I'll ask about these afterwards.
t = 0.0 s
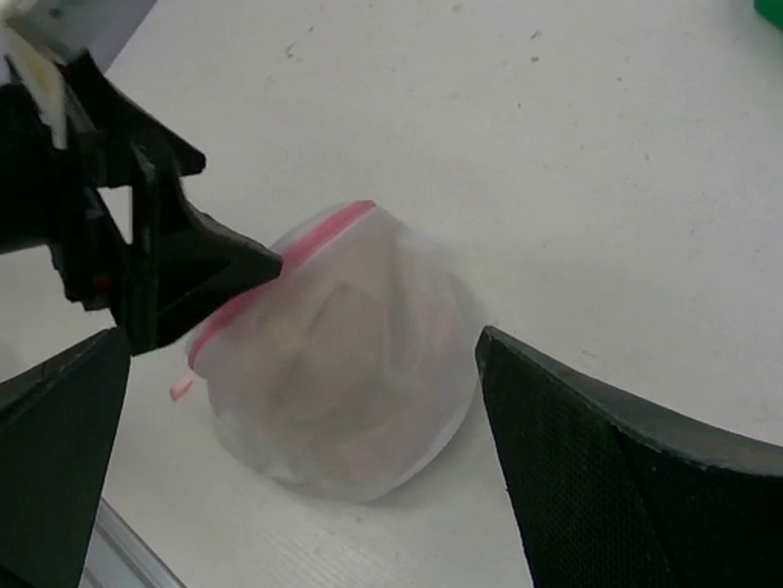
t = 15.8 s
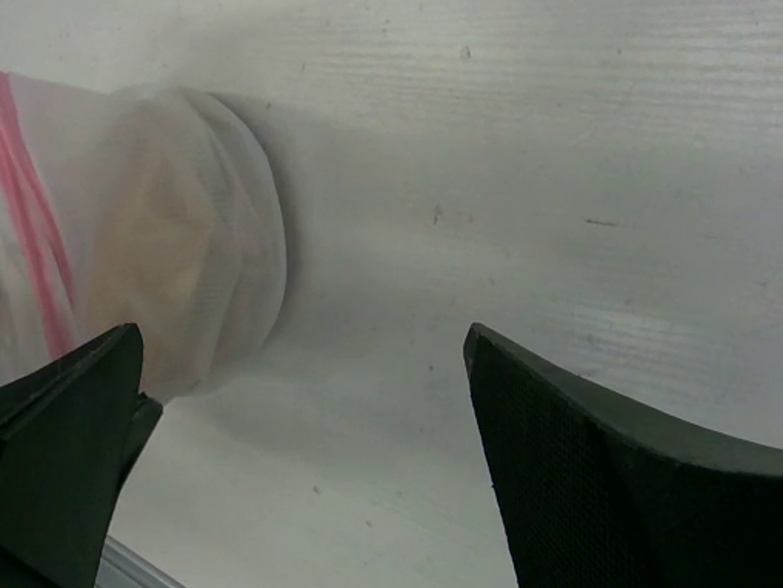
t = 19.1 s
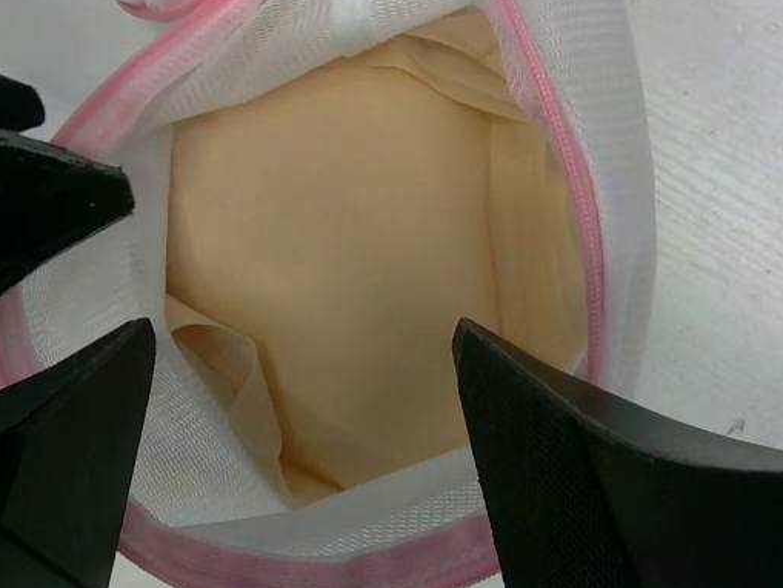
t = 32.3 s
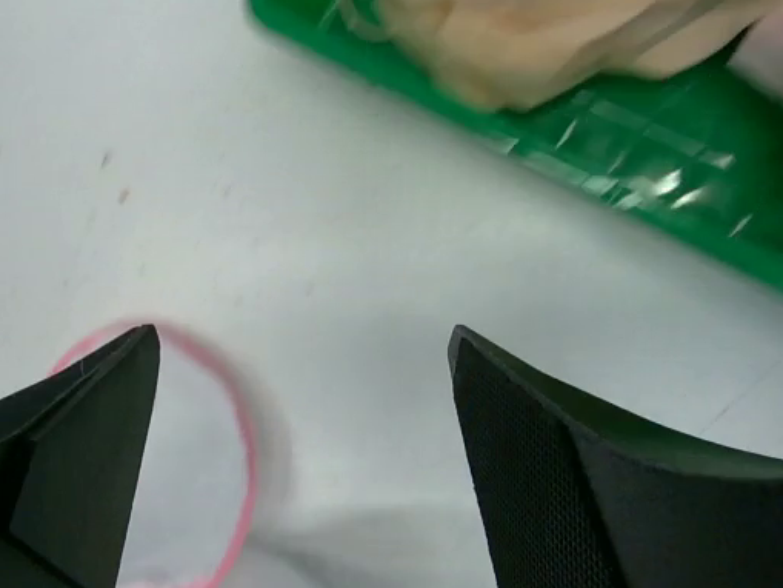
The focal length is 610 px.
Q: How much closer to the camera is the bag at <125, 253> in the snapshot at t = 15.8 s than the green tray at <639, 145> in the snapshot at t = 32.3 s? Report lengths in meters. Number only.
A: 0.046
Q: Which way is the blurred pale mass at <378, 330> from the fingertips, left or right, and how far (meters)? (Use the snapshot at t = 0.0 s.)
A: right: 0.043
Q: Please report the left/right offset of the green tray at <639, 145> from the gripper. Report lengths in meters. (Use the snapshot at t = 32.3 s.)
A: right: 0.155
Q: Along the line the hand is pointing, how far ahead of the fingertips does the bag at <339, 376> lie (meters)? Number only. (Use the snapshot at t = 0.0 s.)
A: 0.079
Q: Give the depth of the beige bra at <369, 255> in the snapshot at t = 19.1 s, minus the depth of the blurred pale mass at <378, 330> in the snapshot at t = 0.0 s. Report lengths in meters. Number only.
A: -0.186
